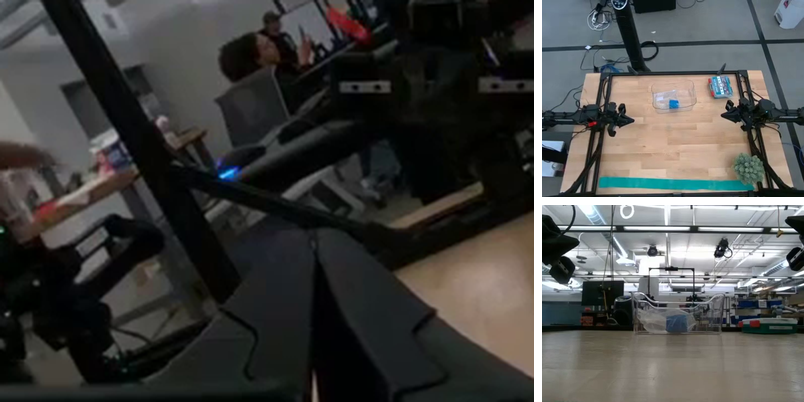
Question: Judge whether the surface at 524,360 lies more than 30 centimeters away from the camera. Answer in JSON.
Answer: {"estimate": true}

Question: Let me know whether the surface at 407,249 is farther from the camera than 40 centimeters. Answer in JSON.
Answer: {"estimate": true}

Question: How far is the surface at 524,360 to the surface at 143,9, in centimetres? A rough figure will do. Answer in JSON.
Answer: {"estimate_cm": 494}

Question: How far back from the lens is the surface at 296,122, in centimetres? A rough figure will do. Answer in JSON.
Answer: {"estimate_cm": 123}

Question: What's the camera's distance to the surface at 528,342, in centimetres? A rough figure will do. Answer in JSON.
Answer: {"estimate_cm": 49}

